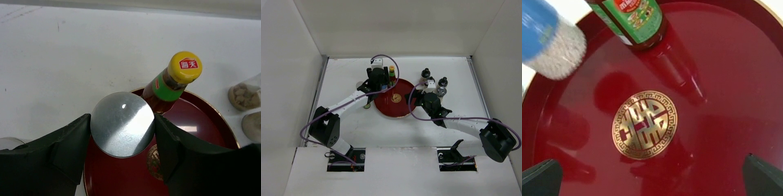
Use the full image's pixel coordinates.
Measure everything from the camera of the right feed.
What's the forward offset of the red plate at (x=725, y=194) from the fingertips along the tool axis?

approximately 40 mm

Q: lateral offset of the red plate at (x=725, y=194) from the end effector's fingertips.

right by 57 mm

